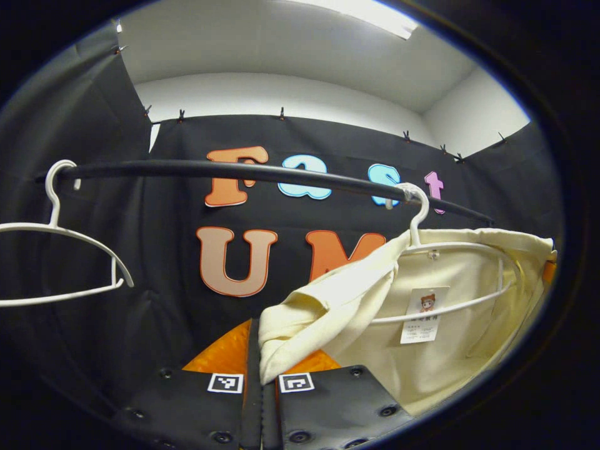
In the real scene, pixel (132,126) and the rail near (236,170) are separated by 32 inches, point to point.
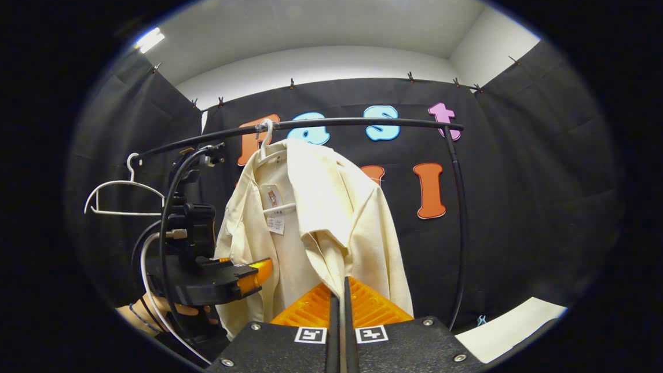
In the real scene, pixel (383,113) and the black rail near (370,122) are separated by 28 inches, point to point.
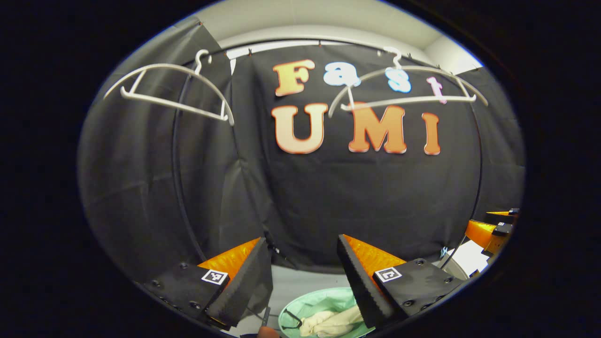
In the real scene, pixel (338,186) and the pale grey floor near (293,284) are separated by 37 inches, point to point.
